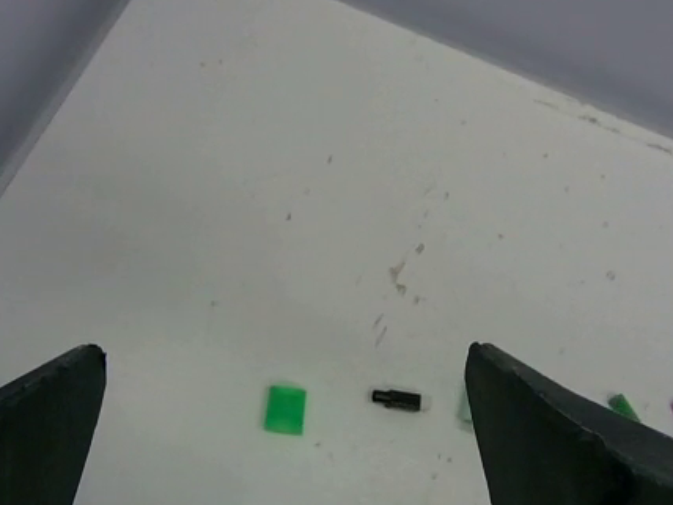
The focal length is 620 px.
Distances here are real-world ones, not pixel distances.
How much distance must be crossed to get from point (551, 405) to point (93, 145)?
1.481 feet

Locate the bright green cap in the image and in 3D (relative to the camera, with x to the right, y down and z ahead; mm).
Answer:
(285, 409), at (-35, 109, 424)

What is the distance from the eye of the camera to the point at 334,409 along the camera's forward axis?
434 mm

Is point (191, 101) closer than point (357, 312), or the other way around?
point (357, 312)

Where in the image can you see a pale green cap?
(464, 409)

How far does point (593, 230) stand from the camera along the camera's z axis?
1.714 feet

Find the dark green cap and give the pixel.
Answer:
[621, 409]

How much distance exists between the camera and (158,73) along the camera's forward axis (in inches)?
20.10

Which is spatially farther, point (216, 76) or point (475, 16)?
point (475, 16)

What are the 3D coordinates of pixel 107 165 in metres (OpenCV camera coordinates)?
(-0.178, -0.067, 0.474)

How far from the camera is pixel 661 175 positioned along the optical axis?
55.5cm

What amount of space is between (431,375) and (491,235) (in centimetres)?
12.9

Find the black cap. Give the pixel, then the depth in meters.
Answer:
(395, 398), 0.434 meters

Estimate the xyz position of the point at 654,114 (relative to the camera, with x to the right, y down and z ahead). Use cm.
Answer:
(30.0, -13.0, 57.8)

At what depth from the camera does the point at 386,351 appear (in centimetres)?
45.5

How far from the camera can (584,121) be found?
22.13 inches

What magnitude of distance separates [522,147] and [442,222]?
111 mm

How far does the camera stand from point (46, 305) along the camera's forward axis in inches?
16.85

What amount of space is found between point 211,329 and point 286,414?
81mm

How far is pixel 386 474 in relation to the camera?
424 mm
